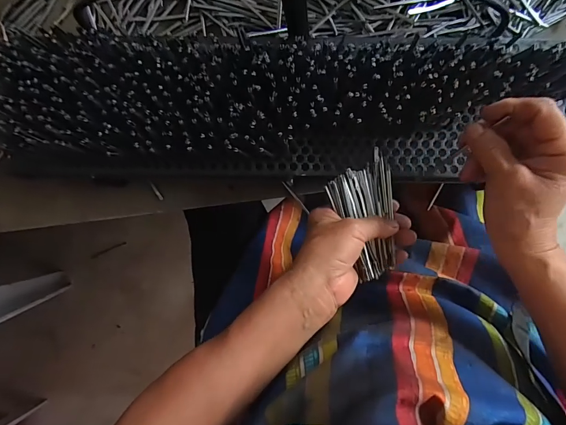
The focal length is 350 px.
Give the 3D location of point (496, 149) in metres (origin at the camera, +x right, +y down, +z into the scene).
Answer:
(0.167, -0.049, 0.260)

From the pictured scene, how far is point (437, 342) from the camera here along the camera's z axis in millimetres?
294

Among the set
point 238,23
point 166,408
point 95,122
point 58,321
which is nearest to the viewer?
point 166,408

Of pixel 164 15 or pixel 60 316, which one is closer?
pixel 164 15

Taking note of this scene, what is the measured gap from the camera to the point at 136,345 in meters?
1.02

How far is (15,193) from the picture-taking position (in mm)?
475

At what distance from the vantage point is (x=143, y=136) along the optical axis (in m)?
0.35

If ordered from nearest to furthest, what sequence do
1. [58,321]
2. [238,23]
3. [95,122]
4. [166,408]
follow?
1. [166,408]
2. [95,122]
3. [238,23]
4. [58,321]

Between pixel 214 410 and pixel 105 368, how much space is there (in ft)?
2.91

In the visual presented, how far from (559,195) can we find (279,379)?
26.8cm

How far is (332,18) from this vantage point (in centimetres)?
41.4

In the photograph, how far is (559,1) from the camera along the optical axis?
1.289ft

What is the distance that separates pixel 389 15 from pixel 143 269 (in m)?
0.90

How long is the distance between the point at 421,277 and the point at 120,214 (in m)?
0.38

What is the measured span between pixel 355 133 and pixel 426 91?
84mm

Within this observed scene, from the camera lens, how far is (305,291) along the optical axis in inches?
11.59

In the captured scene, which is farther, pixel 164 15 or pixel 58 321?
pixel 58 321

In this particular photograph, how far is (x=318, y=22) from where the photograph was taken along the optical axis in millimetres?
412

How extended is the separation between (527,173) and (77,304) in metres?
1.09

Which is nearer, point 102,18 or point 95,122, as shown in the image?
point 95,122

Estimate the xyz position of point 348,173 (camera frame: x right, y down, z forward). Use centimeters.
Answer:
(6.6, -3.9, 34.2)

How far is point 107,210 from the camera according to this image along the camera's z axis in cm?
48.0

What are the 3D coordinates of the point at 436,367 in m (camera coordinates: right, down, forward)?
(0.123, 0.123, 0.268)
